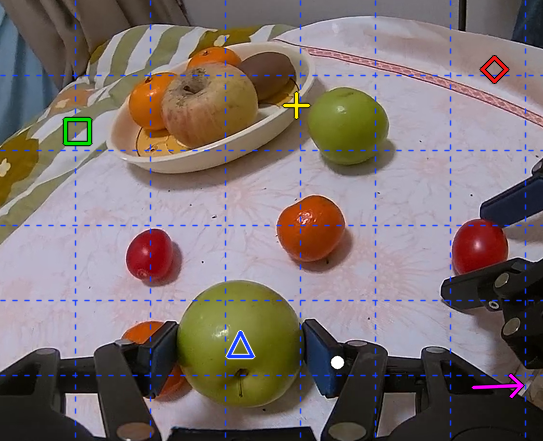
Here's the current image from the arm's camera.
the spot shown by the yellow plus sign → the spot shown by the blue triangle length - 18.8 cm
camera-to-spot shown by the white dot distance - 10.6 cm
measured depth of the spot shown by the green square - 75.0 cm
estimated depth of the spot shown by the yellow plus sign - 25.4 cm
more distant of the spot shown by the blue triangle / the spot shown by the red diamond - the spot shown by the red diamond
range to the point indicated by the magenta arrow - 12.0 cm
